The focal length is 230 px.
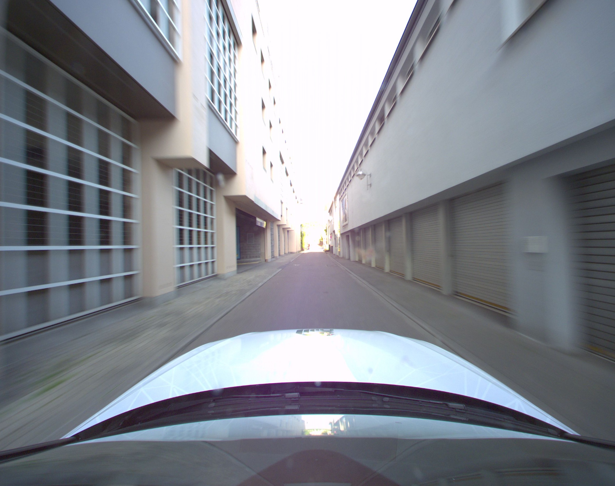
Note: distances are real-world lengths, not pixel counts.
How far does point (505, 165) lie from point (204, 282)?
917 cm

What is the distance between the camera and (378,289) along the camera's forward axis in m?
7.60

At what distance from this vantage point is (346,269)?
14387mm

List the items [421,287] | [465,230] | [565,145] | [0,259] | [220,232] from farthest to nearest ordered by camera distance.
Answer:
[220,232]
[421,287]
[465,230]
[565,145]
[0,259]

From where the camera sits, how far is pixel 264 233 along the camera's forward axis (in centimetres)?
1976

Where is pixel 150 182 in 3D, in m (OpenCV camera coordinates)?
(-4.01, -1.46, 5.72)

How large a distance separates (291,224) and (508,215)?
3142 cm

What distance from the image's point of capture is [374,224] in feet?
47.5

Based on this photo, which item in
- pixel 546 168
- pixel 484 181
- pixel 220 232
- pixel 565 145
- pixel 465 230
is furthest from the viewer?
pixel 220 232

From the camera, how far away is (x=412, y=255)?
8.66m

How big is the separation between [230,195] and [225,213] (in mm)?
852

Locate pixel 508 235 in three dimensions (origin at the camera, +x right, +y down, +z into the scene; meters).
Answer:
(3.23, -0.10, 3.79)

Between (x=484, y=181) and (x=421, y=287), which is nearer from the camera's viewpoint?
(x=484, y=181)

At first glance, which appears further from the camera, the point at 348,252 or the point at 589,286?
the point at 348,252

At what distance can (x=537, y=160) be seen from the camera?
129 inches

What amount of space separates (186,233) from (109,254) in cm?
284

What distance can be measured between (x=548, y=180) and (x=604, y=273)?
1310 millimetres

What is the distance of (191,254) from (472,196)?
28.5 feet

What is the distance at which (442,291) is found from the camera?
6504 millimetres

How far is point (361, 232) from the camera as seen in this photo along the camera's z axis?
17.1 m

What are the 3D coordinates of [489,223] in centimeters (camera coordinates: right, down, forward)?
(389, -40, 505)

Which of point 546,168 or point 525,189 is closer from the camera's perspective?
point 546,168

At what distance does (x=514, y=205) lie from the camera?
3670mm
